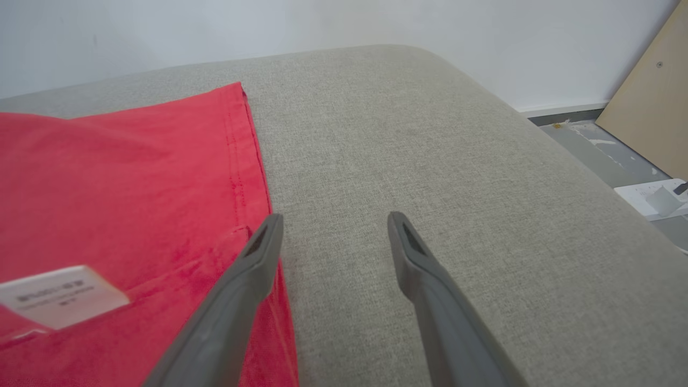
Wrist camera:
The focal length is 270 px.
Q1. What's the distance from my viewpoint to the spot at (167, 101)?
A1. Roughly 8.3 in.

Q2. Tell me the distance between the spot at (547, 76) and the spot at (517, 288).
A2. Roughly 29.4 in.

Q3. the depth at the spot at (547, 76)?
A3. Roughly 24.4 in.

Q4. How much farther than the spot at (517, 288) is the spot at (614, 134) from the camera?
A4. Roughly 24.7 in.

